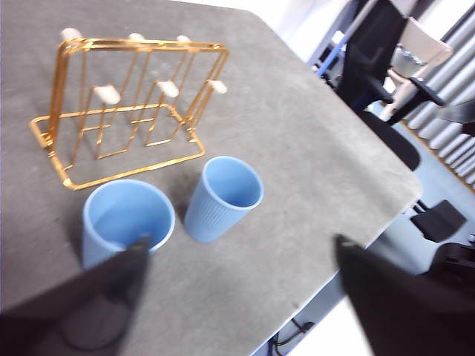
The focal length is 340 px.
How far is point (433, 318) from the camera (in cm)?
7.7
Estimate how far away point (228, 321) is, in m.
0.416
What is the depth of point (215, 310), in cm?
41.8
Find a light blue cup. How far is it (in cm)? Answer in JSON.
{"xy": [230, 190], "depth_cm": 46.7}
